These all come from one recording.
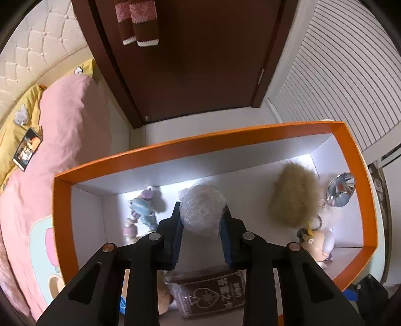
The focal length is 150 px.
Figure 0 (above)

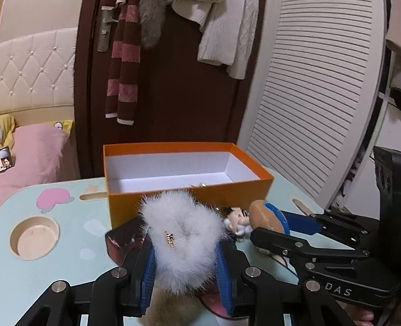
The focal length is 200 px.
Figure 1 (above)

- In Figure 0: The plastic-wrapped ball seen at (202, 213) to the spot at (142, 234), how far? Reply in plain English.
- The estimated distance from the spot at (142, 234) to the plastic-wrapped ball seen at (202, 213) is 60 millimeters.
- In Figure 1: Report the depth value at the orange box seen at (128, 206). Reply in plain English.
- The depth of the orange box seen at (128, 206) is 208 millimeters.
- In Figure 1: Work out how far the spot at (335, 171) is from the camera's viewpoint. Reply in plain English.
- The camera is separated from the spot at (335, 171) by 560 millimeters.
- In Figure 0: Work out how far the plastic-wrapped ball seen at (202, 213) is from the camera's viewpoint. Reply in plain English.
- The depth at the plastic-wrapped ball seen at (202, 213) is 103 millimeters.
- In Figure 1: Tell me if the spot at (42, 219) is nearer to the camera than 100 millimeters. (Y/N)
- N.
